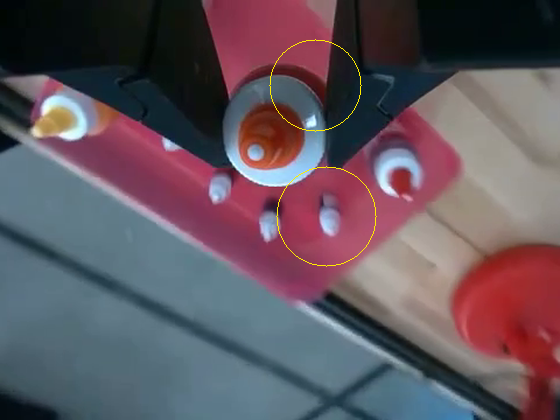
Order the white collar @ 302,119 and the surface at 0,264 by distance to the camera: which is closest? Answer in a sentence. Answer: Out of the white collar @ 302,119 and the surface at 0,264, closest to the camera is the white collar @ 302,119.
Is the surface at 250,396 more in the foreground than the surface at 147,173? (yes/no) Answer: No.
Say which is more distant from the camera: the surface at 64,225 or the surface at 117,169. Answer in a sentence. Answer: Comparing how far the surface at 64,225 and the surface at 117,169 are from the camera, the farther is the surface at 64,225.
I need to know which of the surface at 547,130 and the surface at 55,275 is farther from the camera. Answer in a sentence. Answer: From the camera's viewpoint, the farther of the surface at 547,130 and the surface at 55,275 is the surface at 55,275.
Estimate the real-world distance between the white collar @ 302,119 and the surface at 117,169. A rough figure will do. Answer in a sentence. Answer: As the crow flies, the white collar @ 302,119 to the surface at 117,169 is 29 centimeters.
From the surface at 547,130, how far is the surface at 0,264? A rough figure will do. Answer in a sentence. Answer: Measured point to point, the surface at 547,130 and the surface at 0,264 are 193 centimeters apart.
